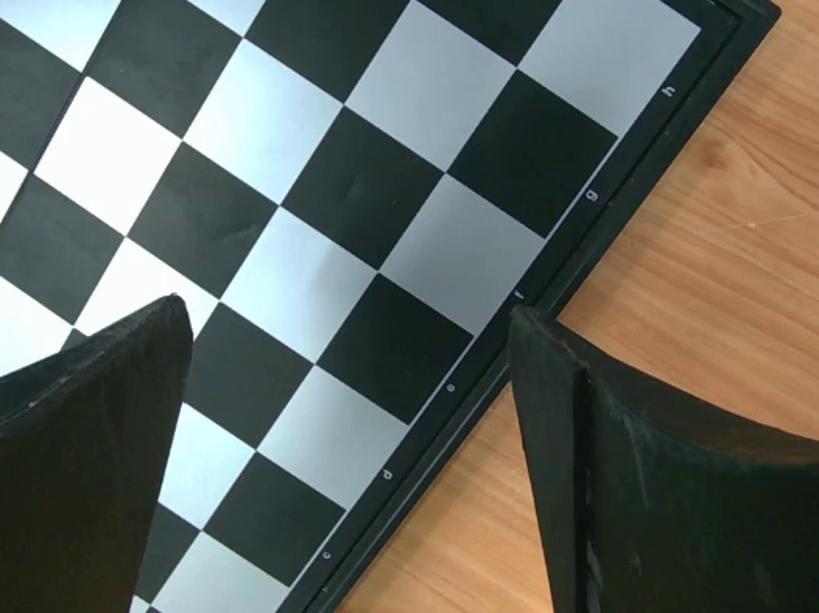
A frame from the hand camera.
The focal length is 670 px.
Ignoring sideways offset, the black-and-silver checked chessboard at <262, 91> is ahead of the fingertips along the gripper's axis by 7.7 centimetres.
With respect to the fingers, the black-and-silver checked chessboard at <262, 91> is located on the left.
